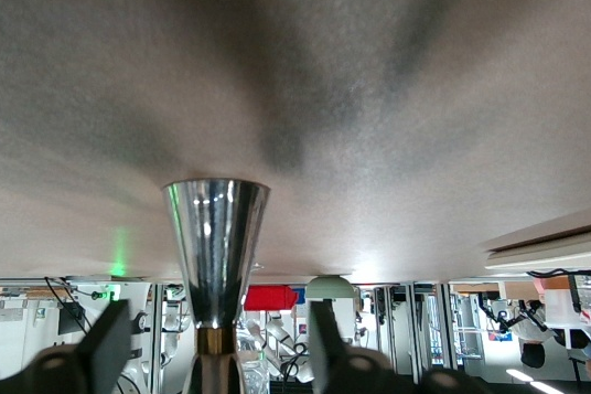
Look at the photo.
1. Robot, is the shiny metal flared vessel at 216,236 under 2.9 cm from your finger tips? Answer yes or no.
no
